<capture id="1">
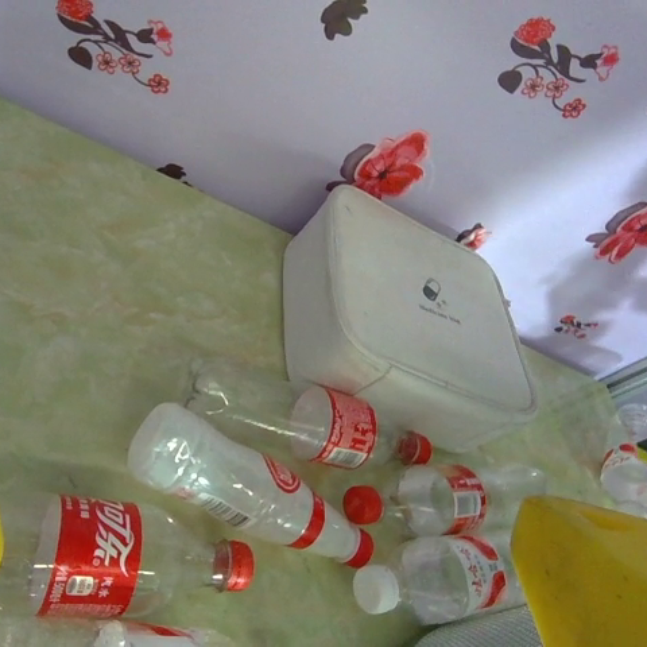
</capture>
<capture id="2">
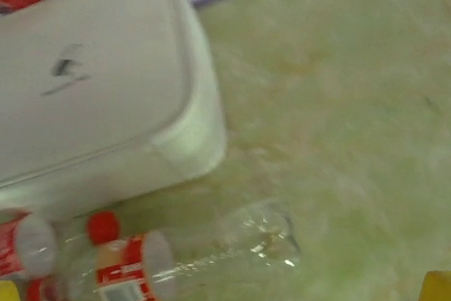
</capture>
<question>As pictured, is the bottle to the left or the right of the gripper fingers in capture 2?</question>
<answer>left</answer>
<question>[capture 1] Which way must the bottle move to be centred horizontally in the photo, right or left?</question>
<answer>right</answer>
